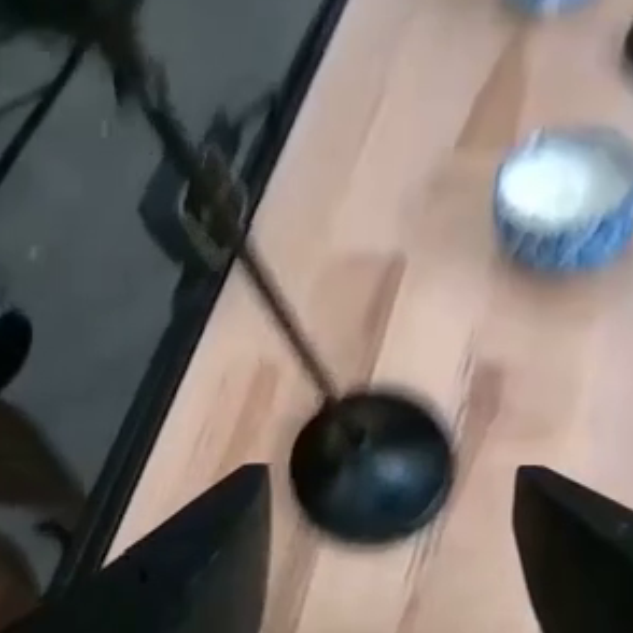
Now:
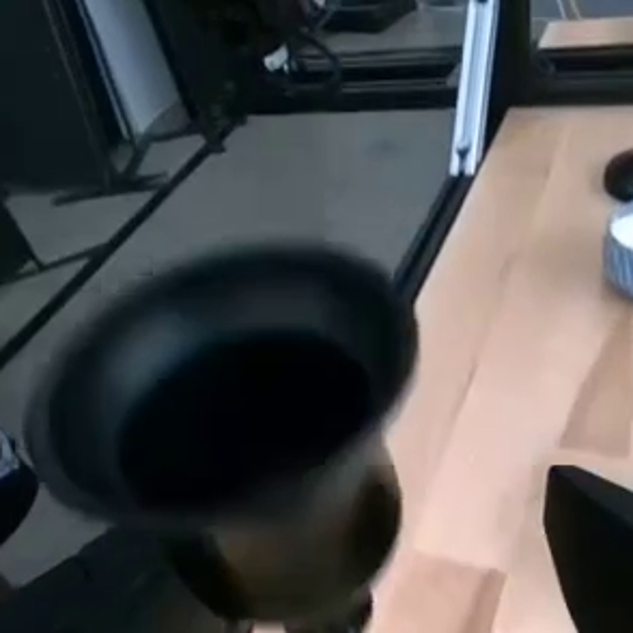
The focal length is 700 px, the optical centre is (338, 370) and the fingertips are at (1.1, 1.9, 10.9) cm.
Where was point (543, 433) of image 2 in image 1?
[441, 142]
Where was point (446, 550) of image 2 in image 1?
[356, 243]
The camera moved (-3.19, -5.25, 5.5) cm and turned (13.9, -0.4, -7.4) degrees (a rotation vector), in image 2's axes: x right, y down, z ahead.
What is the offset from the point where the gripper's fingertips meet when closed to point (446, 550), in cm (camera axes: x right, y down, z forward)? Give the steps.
Same point in image 1: (356, 243)
Lens distortion: small
Without the rotation = (356, 243) rotated by (-13.9, 0.4, 7.4) degrees = (366, 417)
Parallax in y = 417 − 550 = -133 px
Pixels from centre = 417 − 370 = 47 px
Depth = (focal length × move down − pixels from centre × move ahead) ÷ parallax = (700 × (-5.25) − 47 × 5.5) ÷ (-133) = (-3675 − 258.5) ÷ (-133) = -3933.5 ÷ (-133) = 29.6 cm
Right of the camera = (x − centre x) × depth ÷ focal length = (446 − 338) × 29.6 ÷ 700 = 4.6 cm
Down from the camera = (y − centre y) × depth ÷ focal length = (550 − 370) × 29.6 ÷ 700 = 7.6 cm
From the fingertips = (right, down, depth) − fingertips = (4.6, 7.6, 29.6) − (1.1, 1.9, 10.9) = (3.5, 5.7, 18.7) cm
Between the fingers? no
